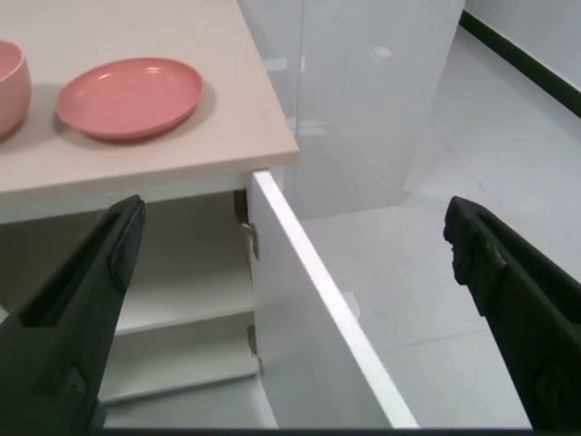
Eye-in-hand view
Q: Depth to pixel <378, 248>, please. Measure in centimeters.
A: 128.3
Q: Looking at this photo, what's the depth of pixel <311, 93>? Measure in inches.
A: 42.2
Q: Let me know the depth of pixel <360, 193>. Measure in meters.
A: 1.434
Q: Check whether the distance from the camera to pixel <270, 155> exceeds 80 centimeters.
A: nope
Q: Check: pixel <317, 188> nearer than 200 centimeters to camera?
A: yep
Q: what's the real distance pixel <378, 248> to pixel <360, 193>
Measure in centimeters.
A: 24.3
